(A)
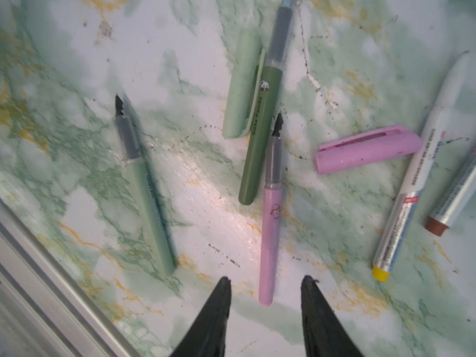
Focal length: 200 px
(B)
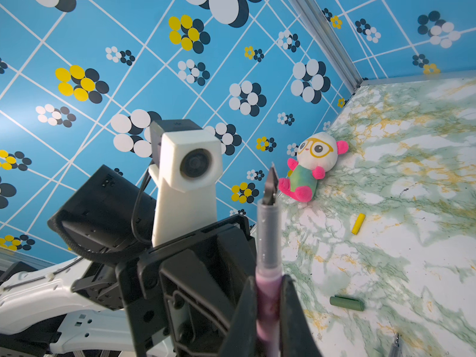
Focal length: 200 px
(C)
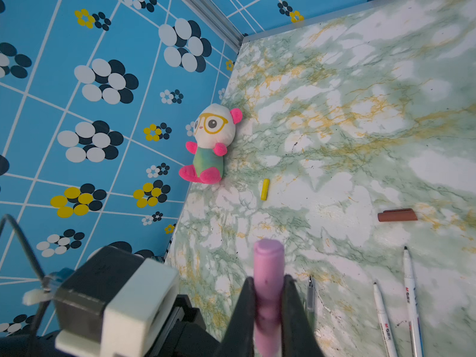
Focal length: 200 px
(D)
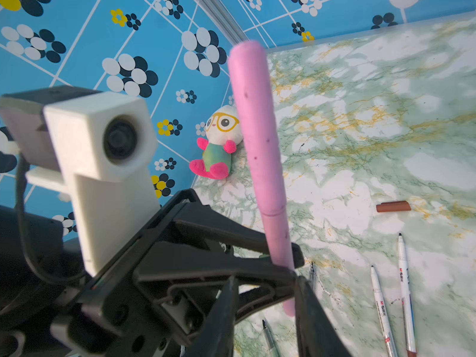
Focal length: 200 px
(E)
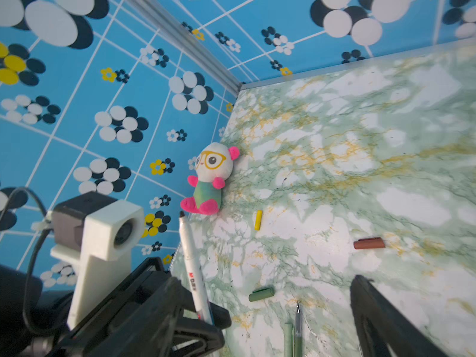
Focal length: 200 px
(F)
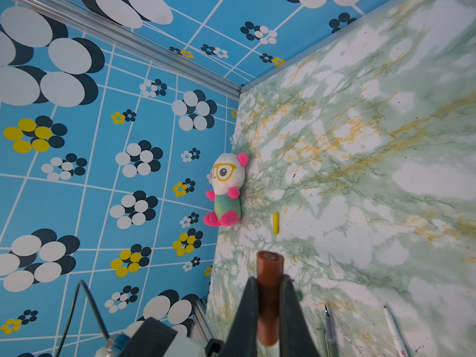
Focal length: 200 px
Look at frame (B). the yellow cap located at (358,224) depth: 36.8 cm
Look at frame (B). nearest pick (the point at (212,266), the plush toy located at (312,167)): the point at (212,266)
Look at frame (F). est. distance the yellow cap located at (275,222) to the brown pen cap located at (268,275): 34.7 cm
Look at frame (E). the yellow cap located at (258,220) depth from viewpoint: 44.3 cm
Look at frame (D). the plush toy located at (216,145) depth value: 52.4 cm
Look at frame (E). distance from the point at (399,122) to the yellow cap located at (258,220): 31.5 cm
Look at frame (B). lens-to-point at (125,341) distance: 37.3 cm
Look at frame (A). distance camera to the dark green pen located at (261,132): 11.9 cm
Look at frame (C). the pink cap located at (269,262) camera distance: 7.7 cm
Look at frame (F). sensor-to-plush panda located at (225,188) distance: 54.0 cm
